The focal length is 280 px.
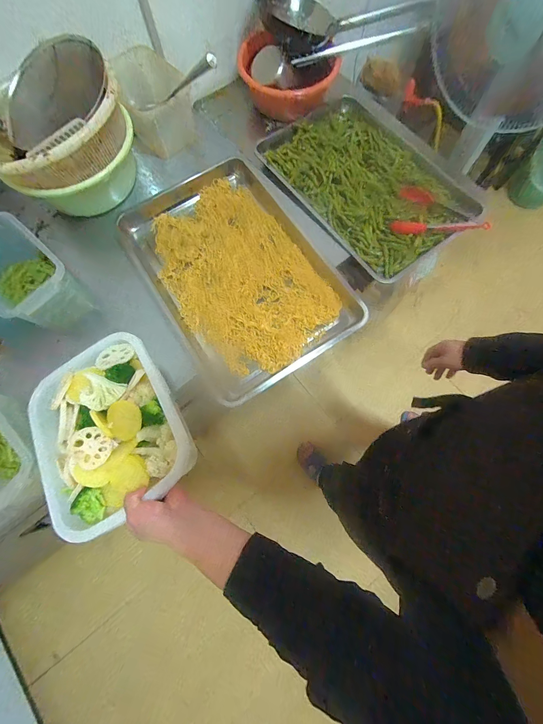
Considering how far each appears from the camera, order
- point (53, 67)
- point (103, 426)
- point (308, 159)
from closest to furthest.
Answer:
point (103, 426) < point (53, 67) < point (308, 159)

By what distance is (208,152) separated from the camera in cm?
83.0

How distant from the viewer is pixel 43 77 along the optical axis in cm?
61.6

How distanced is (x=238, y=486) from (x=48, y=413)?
0.96 meters

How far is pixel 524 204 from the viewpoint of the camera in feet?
4.68

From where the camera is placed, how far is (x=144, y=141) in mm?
794

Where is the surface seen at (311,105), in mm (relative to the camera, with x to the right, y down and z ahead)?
(118, -751, 830)

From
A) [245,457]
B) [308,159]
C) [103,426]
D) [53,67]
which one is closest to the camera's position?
[103,426]

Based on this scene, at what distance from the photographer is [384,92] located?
3.496 ft

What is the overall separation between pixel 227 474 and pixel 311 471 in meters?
0.39

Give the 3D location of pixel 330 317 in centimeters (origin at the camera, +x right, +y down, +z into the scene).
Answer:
(13.7, -10.5, 66.5)

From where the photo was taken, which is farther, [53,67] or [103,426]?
[53,67]

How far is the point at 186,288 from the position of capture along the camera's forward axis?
69.4 centimetres

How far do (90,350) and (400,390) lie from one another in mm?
1311

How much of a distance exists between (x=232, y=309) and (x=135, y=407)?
0.31 m

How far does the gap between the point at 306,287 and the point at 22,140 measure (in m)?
0.71

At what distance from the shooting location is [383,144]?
0.84 meters

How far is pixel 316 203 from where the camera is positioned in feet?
2.60

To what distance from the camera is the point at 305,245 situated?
2.329ft

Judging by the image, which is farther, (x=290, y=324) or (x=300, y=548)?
(x=300, y=548)

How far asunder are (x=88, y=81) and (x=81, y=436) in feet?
2.61

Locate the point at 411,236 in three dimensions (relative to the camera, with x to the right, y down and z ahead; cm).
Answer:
(35.4, -31.7, 71.7)
